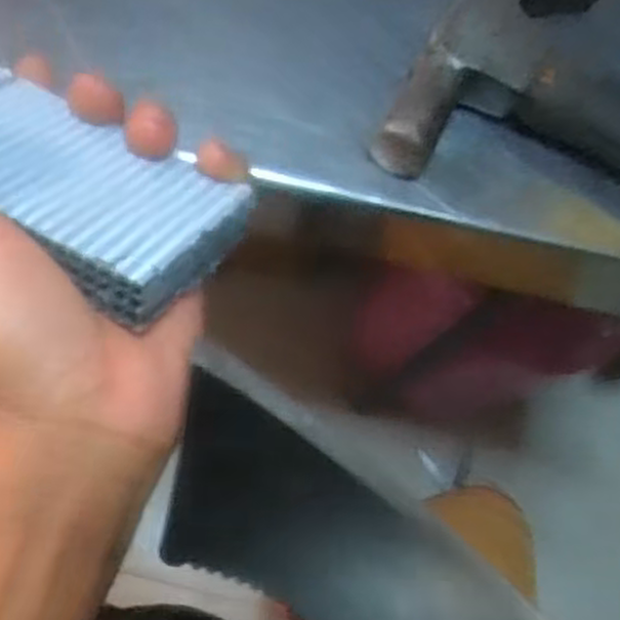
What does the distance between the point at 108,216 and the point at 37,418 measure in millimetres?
65

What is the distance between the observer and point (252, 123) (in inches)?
14.91

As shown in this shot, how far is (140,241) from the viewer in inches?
8.56

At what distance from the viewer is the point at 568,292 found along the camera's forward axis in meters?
0.70

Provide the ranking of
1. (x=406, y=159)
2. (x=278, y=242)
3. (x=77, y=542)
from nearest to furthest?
(x=77, y=542)
(x=406, y=159)
(x=278, y=242)

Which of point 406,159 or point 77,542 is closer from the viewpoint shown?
point 77,542

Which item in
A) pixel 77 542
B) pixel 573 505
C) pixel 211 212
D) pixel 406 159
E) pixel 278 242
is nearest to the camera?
pixel 77 542

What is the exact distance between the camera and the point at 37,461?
0.19 metres

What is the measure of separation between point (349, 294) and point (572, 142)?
62.0 cm

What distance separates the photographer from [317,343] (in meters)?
1.06

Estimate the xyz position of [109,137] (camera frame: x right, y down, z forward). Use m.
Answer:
(-0.068, -0.055, 0.258)

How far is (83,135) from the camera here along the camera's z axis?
256 millimetres

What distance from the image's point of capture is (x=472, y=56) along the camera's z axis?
0.38m

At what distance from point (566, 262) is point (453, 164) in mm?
308

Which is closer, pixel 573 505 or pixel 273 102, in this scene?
pixel 273 102

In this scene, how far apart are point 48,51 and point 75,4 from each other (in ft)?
0.09

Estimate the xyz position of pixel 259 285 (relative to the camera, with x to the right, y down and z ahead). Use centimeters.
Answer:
(-7.4, -2.7, 104.1)

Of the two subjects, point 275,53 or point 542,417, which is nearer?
point 275,53

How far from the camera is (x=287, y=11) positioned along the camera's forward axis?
0.40 meters

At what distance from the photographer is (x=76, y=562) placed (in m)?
0.21

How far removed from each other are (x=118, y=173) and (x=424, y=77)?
0.18 m

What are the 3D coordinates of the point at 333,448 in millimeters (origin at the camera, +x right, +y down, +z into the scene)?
(28, 203, 1112)

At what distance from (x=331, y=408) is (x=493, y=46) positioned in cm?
77.4
